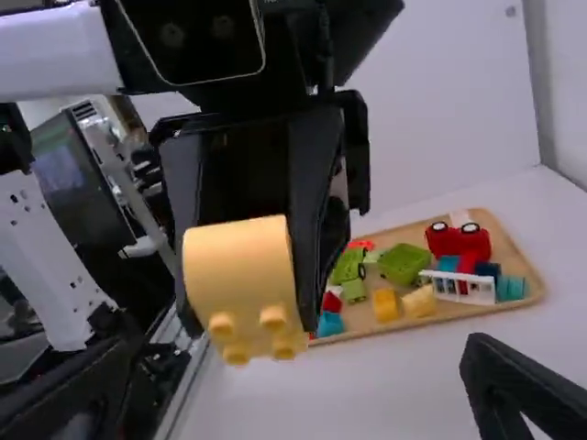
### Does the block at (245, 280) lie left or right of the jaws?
Left.

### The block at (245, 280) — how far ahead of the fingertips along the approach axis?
Roughly 17 millimetres.

